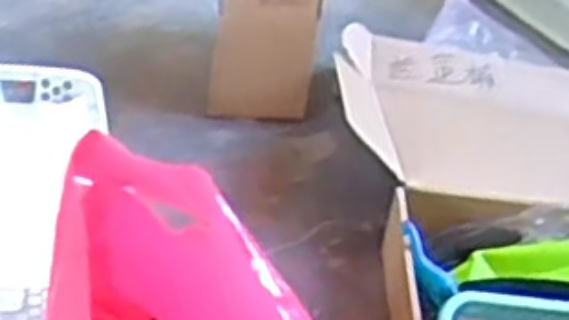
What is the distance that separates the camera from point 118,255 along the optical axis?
2.245 ft

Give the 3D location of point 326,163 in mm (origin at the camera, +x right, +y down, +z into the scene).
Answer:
(46, 4, 1159)

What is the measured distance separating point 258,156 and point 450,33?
340 mm

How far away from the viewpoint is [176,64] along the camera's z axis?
4.211 feet

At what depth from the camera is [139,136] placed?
3.751ft

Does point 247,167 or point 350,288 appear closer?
point 350,288

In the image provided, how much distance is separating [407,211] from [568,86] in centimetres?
46.8

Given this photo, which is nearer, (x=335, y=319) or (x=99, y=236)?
(x=99, y=236)

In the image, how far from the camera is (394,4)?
1.476 m

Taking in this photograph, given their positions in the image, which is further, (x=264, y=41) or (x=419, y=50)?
(x=419, y=50)

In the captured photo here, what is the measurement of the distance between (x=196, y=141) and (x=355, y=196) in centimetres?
19.1

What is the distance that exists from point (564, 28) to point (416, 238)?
29.23 inches

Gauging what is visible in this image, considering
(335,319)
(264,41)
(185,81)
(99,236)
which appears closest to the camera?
(99,236)

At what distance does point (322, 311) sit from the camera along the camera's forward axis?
1.001 metres

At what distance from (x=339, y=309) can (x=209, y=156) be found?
0.825 ft

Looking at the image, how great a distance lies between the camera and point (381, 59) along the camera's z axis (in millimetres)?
1260

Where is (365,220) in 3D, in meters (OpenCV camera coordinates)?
(0.082, 0.061, 1.067)

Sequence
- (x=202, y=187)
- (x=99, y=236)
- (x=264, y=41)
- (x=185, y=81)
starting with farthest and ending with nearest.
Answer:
(x=185, y=81)
(x=264, y=41)
(x=99, y=236)
(x=202, y=187)

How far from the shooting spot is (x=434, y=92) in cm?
124.1

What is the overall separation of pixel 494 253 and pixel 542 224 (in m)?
0.086

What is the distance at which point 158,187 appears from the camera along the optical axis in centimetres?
56.9

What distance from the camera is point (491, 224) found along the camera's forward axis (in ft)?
3.229

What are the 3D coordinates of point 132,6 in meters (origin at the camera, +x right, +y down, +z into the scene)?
(-0.196, -0.199, 1.336)
